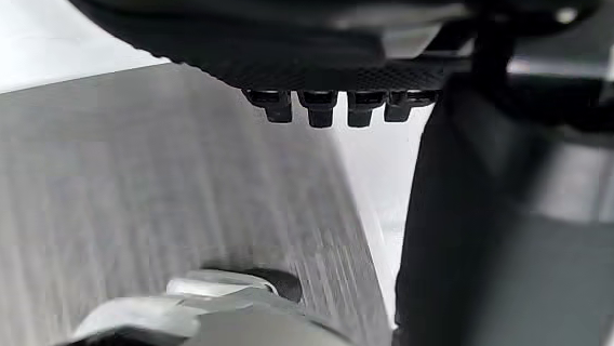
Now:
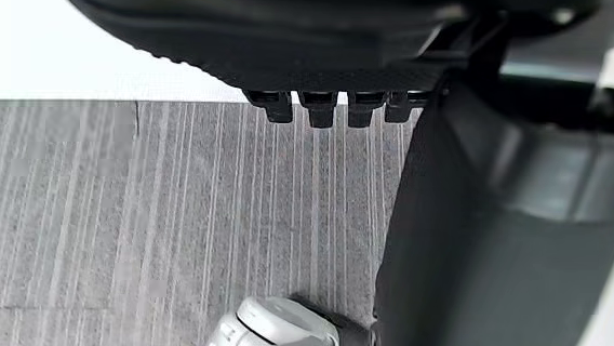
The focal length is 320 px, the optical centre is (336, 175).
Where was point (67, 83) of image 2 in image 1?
out of view
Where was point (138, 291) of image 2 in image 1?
[10, 312]
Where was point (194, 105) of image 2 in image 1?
[9, 91]
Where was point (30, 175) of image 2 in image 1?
out of view
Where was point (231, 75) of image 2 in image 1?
on the gripper
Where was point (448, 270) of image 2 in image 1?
on the gripper
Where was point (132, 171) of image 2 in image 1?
out of view
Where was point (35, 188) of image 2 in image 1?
out of view
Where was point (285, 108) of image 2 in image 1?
on the gripper
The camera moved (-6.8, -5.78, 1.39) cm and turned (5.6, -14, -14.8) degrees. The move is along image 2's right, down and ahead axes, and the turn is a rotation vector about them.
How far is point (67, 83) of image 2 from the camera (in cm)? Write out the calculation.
In image 1: out of view, so can't triangulate
Estimated depth: about 56.4 cm
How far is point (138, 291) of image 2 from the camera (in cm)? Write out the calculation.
In image 1: (10, 312)
Lens distortion: too large to triangulate
Estimated depth: about 53.8 cm
